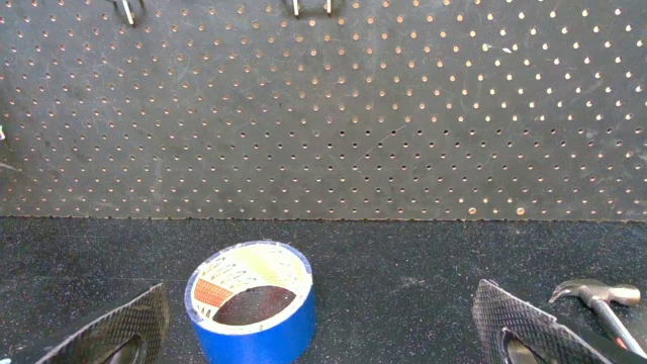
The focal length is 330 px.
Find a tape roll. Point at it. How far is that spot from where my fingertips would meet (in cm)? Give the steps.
Where the fingertips would meet: pixel (322, 287), depth ~ 9.9 cm
Tape roll: pixel (250, 288), depth ~ 29.8 cm
Forward = object depth - fingertip depth = 29.8 - 9.9 = 19.9 cm
Right of the fingertips ~ -6.5 cm
Down from the fingertips ~ 6.3 cm
Total distance = sqrt(forward**2 + right**2 + down**2) = sqrt(19.9**2 + (-6.5)**2 + 6.3**2) = 21.9 cm
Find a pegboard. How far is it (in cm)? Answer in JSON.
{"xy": [419, 109], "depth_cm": 31.5}
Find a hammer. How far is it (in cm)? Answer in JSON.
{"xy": [596, 293], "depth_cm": 25.9}
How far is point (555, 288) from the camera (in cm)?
27.5
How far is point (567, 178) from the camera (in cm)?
33.3
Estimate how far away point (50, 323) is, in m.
0.27
